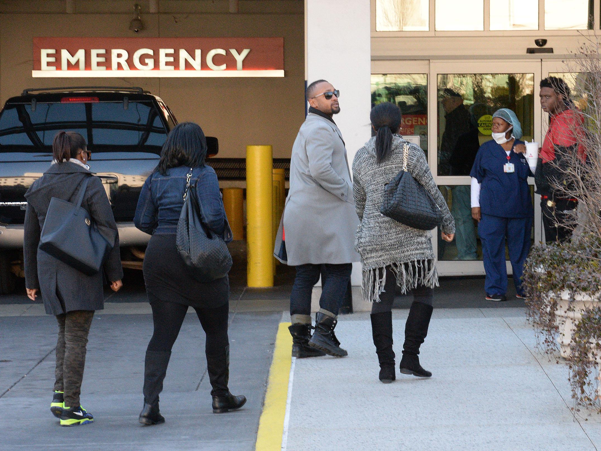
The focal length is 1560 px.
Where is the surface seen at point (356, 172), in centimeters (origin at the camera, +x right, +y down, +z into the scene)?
(36, -34, 998)

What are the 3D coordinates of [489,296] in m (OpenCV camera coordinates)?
(1.85, 0.70, 15.34)

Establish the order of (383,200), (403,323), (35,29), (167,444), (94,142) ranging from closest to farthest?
(167,444)
(383,200)
(403,323)
(94,142)
(35,29)

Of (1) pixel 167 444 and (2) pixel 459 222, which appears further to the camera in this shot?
(2) pixel 459 222

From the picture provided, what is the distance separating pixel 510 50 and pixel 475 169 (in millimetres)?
1896

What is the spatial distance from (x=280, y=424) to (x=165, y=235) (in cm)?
120

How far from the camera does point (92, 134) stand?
1612 centimetres

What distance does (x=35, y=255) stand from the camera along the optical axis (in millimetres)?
8787

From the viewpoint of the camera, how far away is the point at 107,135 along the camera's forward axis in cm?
1611

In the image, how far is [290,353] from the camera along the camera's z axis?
456 inches

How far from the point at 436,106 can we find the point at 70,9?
13335 mm

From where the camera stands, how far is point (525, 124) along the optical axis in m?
17.3

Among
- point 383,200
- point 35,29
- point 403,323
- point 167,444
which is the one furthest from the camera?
point 35,29

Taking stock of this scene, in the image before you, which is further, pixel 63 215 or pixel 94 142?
pixel 94 142

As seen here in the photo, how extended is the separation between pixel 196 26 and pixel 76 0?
2281 mm

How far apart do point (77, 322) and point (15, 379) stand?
85.6 inches

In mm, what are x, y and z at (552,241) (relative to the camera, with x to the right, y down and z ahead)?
(2205, 140, 13683)

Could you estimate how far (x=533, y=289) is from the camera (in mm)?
10815

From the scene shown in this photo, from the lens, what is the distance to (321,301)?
36.0 feet

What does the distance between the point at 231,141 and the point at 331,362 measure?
1929 cm

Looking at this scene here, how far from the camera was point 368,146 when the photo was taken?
987 cm

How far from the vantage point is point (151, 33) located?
2903cm

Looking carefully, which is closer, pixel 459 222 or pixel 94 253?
pixel 94 253
